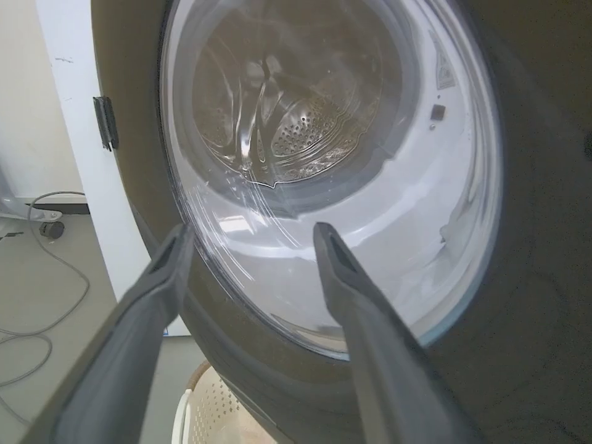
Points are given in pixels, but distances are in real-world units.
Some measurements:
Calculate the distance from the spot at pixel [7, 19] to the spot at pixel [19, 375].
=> Roughly 84.7 centimetres.
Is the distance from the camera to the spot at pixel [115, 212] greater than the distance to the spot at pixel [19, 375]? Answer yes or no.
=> No.
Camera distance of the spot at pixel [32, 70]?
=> Roughly 71.0 centimetres.
